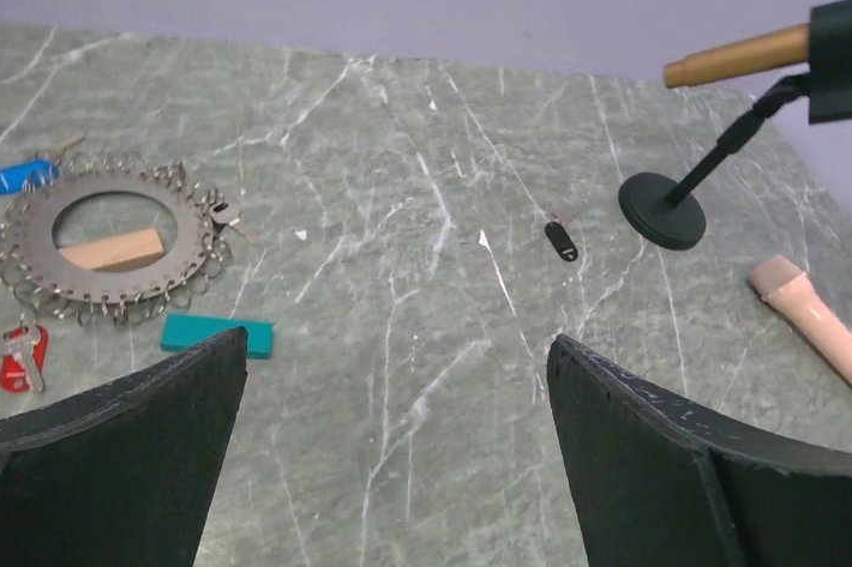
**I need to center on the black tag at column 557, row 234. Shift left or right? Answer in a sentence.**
I'm going with right.

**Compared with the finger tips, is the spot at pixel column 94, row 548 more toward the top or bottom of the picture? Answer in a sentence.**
The spot at pixel column 94, row 548 is closer to the bottom edge than the finger tips.

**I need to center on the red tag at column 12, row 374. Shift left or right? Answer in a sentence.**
I'm going with left.

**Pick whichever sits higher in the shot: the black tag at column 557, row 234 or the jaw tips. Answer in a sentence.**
The black tag at column 557, row 234 is higher in the shot.

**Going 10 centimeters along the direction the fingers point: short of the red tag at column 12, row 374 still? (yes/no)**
no

